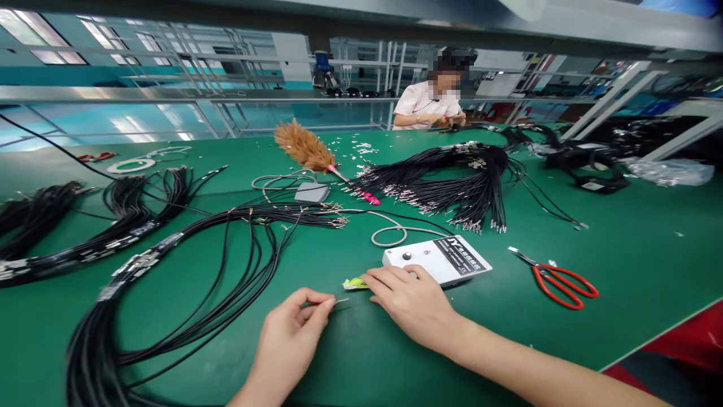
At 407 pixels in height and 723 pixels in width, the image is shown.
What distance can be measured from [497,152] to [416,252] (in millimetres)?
584

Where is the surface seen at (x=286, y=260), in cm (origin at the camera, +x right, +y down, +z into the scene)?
(-20.4, 19.1, 44.8)

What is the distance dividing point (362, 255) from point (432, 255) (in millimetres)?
198

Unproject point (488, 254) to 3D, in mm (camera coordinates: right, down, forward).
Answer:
(260, 145, 382)

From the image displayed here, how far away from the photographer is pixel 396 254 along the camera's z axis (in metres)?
0.30

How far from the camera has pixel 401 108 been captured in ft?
3.60

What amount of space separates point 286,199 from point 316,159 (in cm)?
23.6

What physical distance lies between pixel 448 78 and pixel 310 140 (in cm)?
117.6

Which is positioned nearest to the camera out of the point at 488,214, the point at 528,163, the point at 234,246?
the point at 234,246

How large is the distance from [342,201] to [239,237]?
25.6cm

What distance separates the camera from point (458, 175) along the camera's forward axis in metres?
0.66

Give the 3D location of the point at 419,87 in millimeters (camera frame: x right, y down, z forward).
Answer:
(311, -919, 1057)

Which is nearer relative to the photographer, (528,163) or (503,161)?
(503,161)

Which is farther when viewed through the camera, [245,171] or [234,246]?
[245,171]

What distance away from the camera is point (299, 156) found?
2.197 ft

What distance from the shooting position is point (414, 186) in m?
0.55

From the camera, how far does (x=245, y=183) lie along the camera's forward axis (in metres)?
0.55

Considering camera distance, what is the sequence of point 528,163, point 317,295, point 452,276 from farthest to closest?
1. point 528,163
2. point 452,276
3. point 317,295

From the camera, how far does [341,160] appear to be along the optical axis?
27.99 inches

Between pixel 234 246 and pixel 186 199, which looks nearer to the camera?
pixel 234 246

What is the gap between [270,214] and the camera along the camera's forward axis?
0.43m

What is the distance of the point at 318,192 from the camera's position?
1.603ft

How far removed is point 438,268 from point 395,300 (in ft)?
0.36
